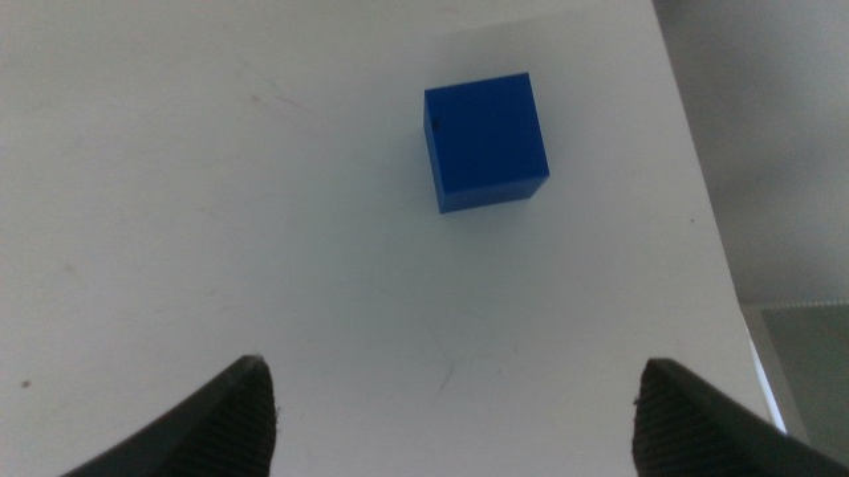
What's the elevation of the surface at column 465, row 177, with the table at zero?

Approx. 5.0 centimeters

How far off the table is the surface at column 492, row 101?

Approx. 5.1 centimeters

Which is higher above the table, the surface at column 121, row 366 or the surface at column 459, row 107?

The surface at column 459, row 107

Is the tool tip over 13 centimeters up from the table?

Yep

